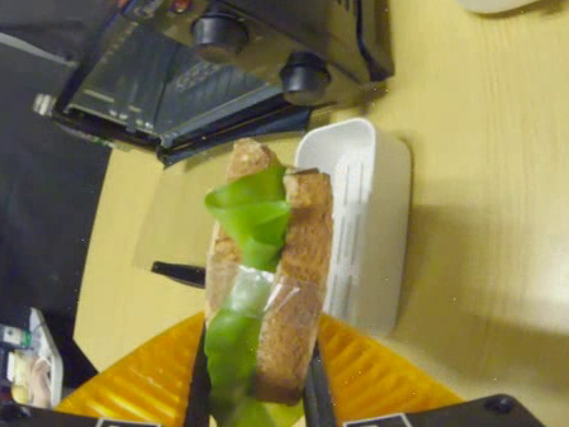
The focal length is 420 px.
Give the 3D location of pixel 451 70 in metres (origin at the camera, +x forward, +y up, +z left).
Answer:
(0.234, 0.100, -0.111)

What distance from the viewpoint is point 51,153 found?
1.165 meters

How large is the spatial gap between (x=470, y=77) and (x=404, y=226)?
0.111 m

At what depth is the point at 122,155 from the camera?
2.758ft

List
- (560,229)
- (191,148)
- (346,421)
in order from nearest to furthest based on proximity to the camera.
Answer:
1. (346,421)
2. (560,229)
3. (191,148)

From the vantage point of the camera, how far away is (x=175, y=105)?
0.452 meters

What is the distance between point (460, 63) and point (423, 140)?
62 mm

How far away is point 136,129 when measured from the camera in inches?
18.13

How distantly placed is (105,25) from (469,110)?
0.807ft

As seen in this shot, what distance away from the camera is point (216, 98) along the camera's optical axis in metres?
0.386

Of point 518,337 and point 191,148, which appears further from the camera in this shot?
point 191,148

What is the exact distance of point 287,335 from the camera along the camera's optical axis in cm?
10.4

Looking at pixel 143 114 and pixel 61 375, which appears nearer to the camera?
pixel 143 114

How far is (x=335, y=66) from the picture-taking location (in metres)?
0.236

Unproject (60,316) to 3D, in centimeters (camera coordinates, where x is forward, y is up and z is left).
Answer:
(128.2, -45.5, 78.7)

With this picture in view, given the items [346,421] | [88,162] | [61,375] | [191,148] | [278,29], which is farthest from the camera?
[88,162]

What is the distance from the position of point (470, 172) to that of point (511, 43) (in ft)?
0.312

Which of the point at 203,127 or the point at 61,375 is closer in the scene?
the point at 203,127

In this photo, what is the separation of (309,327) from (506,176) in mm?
153

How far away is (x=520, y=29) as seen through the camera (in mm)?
195

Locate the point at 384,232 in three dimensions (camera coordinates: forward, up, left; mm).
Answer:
(217, -13, -54)

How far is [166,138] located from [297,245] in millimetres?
403

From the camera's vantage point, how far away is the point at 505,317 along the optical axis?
0.581 ft
